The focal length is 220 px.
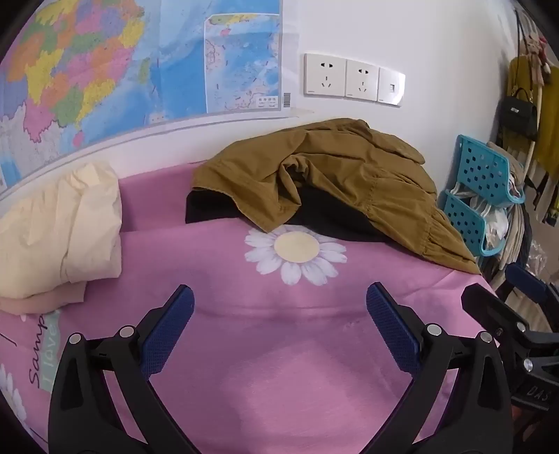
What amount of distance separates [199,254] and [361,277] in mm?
214

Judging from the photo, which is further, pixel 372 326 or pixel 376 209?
pixel 376 209

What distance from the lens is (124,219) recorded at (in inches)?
14.90

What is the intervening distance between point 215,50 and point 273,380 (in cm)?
48.9

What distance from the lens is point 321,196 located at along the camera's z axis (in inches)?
12.44

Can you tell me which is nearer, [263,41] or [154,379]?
[154,379]

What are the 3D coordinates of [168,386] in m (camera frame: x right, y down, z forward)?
(-0.102, 0.148, 0.140)

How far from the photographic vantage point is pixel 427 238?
261mm

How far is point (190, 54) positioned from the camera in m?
0.278

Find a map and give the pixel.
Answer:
(105, 63)

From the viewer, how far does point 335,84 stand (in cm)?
38.1

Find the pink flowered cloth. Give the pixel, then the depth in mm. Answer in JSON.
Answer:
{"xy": [280, 367], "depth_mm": 168}

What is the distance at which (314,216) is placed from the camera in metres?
0.319

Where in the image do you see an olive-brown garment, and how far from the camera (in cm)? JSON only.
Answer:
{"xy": [335, 175], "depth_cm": 31.7}

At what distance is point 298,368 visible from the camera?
16.6cm

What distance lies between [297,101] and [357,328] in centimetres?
39.8

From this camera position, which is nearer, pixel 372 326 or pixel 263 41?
pixel 372 326

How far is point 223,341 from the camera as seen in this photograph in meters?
0.188

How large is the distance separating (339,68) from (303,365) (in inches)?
20.64

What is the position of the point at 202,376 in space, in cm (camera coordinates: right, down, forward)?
(-7.0, 13.7, 15.5)

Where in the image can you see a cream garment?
(59,231)

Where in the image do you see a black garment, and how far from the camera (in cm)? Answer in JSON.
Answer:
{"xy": [325, 217], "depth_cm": 31.3}
